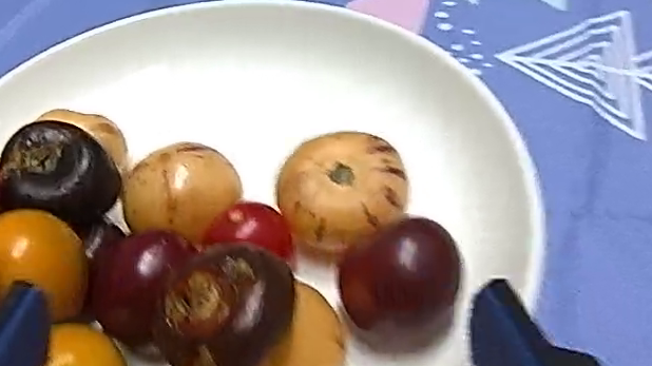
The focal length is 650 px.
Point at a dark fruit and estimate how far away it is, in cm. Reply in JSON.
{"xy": [400, 277], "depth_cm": 17.9}
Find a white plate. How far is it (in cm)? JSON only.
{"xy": [247, 78], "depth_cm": 30.8}
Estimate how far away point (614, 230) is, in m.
0.223
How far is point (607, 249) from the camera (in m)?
0.218
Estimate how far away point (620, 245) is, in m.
0.217
